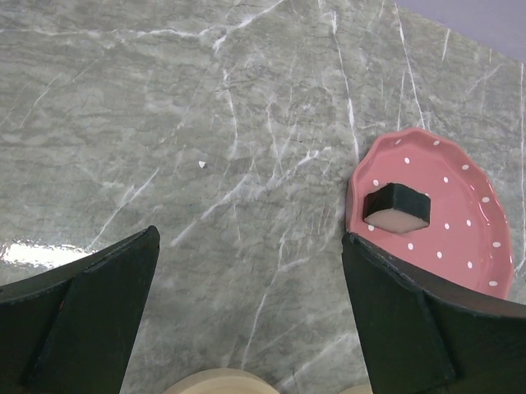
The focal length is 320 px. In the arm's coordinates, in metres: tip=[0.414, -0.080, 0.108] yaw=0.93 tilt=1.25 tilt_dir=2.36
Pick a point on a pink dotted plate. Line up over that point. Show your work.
Pink dotted plate: pixel (464, 248)
Going straight down, the gripper lands at: (204, 263)
Offset right in the image ≈ 0.256 m
Offset up in the image ≈ 0.029 m
Image right, in the arm's axes = (cos(yaw), sin(yaw)) = (cos(0.93), sin(0.93)) = (0.598, 0.802)
Image up, in the arm's axes = (-sin(yaw), cos(yaw)) = (-0.802, 0.598)
Move = offset right · image right + offset up · image up = 0.256 · (0.598, 0.802) + 0.029 · (-0.802, 0.598) = (0.130, 0.223) m
Target = tip + move = (0.414, -0.080) + (0.130, 0.223) = (0.544, 0.143) m
Length of the move = √(0.130² + 0.223²) = 0.258 m
Lined up before the move (within 0.02 m)? 0.258 ≥ 0.02, so no
